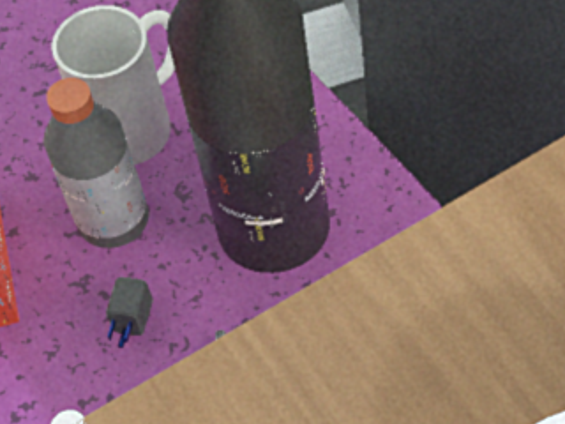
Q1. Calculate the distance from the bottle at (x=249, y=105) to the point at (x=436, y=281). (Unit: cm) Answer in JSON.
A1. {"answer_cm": 35.9}

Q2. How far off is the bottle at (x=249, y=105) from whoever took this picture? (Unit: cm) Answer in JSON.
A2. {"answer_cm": 93.0}

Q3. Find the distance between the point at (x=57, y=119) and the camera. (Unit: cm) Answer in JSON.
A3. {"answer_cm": 102.0}

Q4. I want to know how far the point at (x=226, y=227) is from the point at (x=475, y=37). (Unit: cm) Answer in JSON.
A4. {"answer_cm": 54.8}

